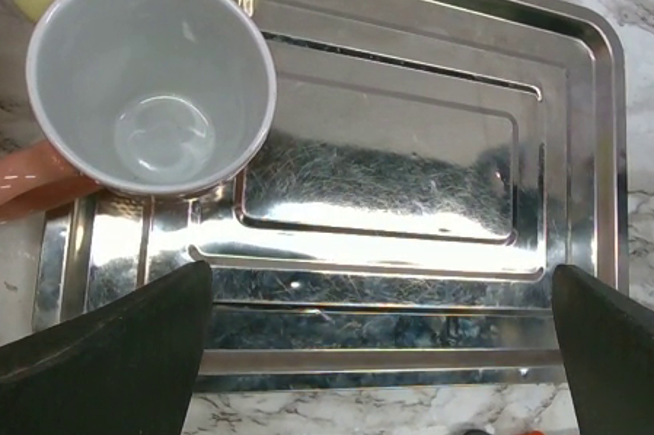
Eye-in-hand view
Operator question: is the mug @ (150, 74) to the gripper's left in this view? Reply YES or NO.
YES
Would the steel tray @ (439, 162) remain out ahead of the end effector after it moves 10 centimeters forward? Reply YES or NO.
YES
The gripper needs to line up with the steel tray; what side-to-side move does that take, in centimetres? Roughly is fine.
3 centimeters right
